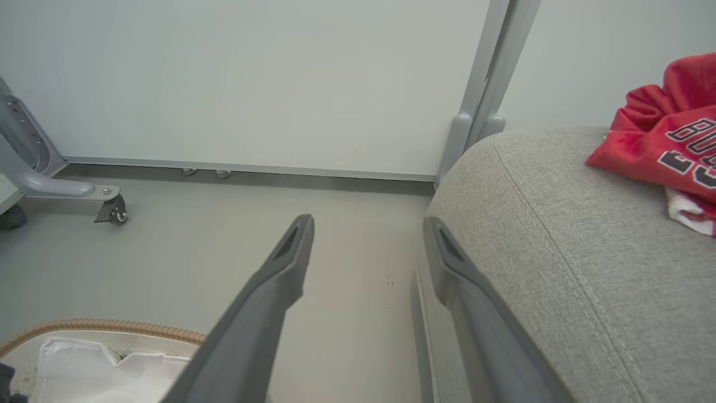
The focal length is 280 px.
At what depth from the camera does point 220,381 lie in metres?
0.054

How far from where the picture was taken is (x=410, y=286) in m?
0.523

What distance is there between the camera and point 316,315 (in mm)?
475

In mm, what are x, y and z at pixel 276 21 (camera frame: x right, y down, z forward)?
(-137, -303, 458)

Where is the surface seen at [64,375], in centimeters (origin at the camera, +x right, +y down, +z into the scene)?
(-35.7, 21.3, 31.0)

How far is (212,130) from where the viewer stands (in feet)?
1.955

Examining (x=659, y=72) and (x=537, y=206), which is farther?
(x=659, y=72)

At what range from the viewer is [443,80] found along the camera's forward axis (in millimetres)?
514

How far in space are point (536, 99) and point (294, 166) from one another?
0.530 meters

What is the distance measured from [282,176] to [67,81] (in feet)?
1.574

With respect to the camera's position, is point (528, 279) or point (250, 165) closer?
point (528, 279)

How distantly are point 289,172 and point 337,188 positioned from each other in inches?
5.15

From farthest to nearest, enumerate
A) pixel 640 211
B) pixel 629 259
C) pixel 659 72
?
pixel 659 72, pixel 640 211, pixel 629 259

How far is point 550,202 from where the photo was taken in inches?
8.38

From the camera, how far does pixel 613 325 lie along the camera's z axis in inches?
5.74

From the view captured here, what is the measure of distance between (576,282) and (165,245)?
0.673 metres

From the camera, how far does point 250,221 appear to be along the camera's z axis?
628 millimetres

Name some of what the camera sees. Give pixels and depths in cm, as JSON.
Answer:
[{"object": "seat", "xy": [559, 251], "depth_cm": 18.6}, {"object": "jersey", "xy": [660, 145], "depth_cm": 17.9}]
